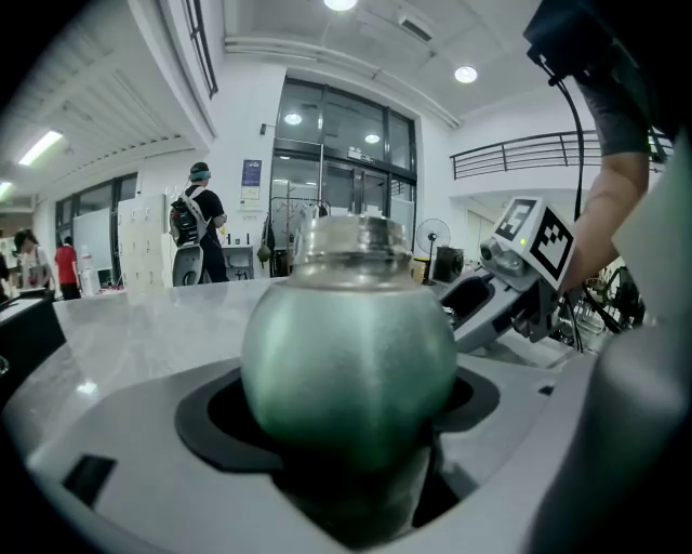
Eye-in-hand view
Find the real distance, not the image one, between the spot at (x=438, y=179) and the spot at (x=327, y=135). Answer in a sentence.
The Euclidean distance from the spot at (x=438, y=179) to the spot at (x=327, y=135) measures 10.4 feet.

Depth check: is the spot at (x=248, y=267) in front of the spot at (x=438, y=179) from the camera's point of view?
yes

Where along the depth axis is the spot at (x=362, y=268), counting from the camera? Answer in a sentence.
The spot at (x=362, y=268) has a depth from the camera of 0.2 feet.

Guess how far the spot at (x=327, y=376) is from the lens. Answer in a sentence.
The distance from the camera to the spot at (x=327, y=376) is 0.2 feet.

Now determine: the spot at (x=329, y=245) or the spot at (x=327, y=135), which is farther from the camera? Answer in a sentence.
From the camera's viewpoint, the farther of the spot at (x=329, y=245) and the spot at (x=327, y=135) is the spot at (x=327, y=135).

